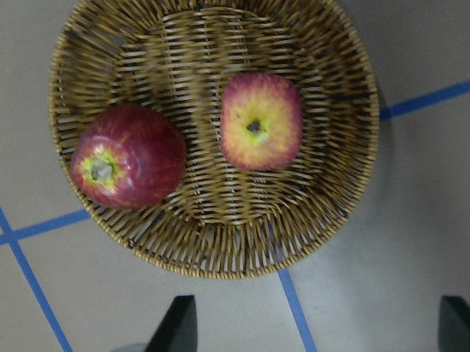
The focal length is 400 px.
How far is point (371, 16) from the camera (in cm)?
31.6
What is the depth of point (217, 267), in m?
0.340
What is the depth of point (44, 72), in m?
0.339
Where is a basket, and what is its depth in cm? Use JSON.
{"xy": [160, 39], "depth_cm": 32.3}
